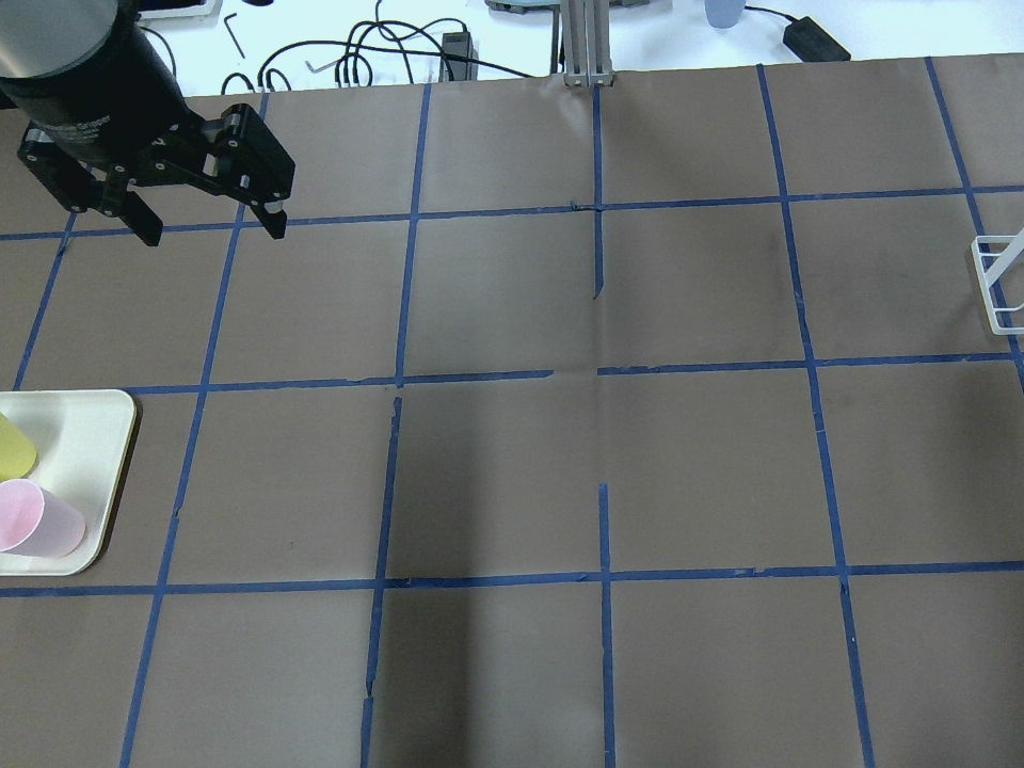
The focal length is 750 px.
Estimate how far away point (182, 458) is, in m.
0.867
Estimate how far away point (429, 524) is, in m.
0.823
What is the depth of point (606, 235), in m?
0.960
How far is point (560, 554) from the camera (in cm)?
79.7
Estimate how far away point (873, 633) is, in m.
0.748
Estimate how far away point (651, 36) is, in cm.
121.7
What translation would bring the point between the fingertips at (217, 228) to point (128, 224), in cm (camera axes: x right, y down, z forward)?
-4.9, 0.2, -2.4
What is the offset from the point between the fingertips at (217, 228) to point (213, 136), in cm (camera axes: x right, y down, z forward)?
4.4, -3.6, -9.3
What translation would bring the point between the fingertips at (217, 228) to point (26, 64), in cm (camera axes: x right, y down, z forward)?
-0.4, -4.2, -17.7
